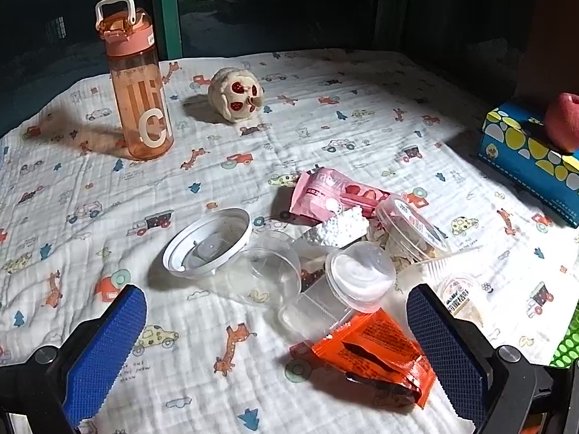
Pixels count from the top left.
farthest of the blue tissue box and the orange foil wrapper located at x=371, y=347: The blue tissue box
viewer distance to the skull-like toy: 48cm
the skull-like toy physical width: 8cm
